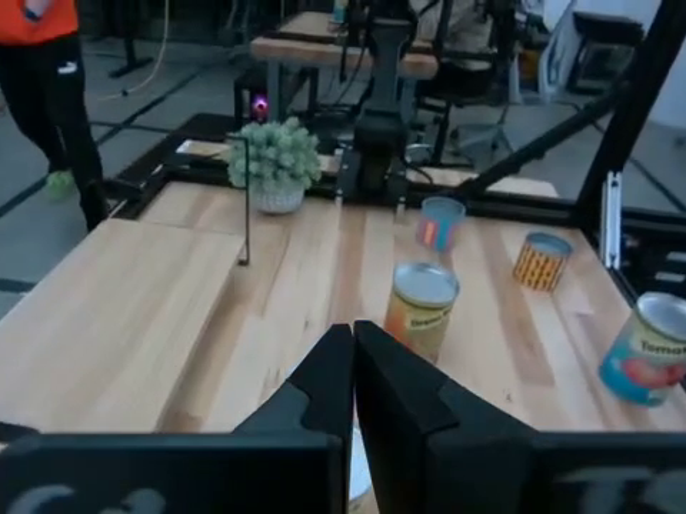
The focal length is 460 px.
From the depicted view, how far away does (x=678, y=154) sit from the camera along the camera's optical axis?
3.521 m

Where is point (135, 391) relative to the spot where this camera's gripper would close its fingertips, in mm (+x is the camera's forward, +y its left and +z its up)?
(275, 182, -97)

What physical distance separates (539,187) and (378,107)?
374 millimetres

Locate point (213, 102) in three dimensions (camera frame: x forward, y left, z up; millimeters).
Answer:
(3675, 1048, 1253)

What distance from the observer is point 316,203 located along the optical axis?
79.3 centimetres

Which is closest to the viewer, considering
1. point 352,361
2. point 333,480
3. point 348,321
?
point 333,480

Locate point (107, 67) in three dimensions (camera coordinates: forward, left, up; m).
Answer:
(4.096, 2.164, 1.745)

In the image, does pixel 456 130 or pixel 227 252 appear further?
pixel 456 130

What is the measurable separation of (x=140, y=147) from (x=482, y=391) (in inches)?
114.48

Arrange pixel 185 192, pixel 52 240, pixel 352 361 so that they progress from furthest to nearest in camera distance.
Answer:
pixel 52 240 > pixel 185 192 > pixel 352 361

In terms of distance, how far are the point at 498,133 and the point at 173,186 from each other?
9.680 ft

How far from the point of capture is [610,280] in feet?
2.251

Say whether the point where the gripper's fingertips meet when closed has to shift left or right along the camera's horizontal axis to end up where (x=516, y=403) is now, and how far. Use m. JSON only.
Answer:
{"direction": "right", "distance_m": 0.175}

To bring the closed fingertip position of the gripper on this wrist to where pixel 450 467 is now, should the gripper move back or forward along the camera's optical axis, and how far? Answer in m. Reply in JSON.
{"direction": "back", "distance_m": 0.057}

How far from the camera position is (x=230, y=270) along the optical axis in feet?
1.798

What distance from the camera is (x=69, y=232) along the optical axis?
83.71 inches

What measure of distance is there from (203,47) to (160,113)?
73.42 inches

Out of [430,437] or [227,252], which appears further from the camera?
[227,252]

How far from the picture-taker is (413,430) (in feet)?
0.209

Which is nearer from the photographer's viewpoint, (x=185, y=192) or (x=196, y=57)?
(x=185, y=192)

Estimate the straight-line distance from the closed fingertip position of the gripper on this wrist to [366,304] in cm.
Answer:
48.0

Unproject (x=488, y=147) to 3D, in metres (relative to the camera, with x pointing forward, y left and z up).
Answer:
(3.258, -0.986, 0.749)

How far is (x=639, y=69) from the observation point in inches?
26.42

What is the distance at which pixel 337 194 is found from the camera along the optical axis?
791 millimetres

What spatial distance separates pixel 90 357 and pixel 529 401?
435 mm

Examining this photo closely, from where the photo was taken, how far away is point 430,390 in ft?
0.234

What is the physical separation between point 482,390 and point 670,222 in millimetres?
543
